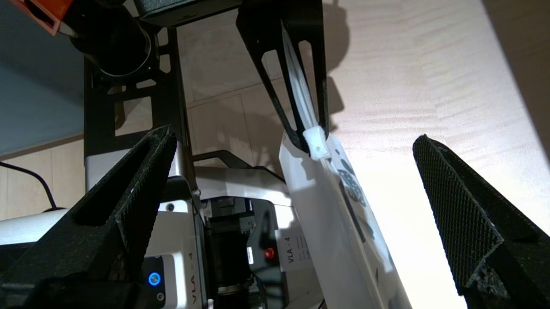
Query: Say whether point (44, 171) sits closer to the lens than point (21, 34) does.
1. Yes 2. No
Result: 2
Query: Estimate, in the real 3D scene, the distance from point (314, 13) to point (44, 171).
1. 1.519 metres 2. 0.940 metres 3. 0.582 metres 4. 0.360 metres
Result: 1
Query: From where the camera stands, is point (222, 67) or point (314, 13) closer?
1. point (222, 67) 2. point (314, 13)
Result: 2
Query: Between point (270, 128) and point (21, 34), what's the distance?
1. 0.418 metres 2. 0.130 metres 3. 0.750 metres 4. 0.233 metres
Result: 3
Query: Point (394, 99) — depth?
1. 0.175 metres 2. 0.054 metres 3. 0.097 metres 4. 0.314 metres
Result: 4
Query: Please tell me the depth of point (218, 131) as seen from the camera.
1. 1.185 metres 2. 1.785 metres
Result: 1
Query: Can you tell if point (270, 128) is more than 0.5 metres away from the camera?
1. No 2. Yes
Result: 2
